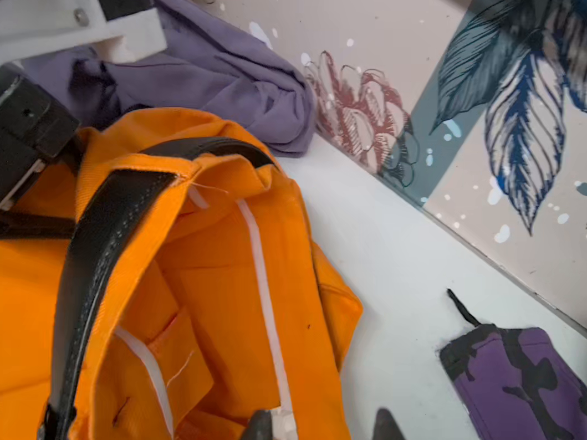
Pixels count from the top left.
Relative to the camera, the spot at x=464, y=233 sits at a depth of 55.2 centimeters.
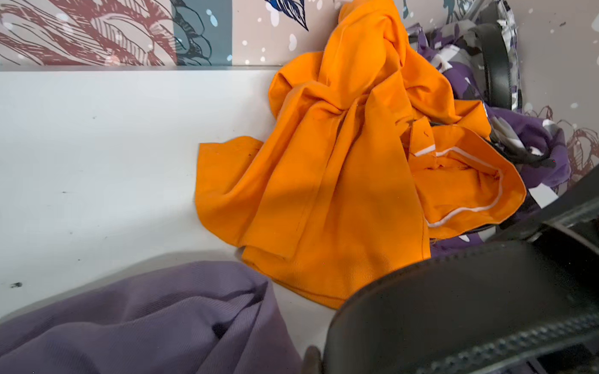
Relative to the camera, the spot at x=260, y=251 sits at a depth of 29.4 centimeters.
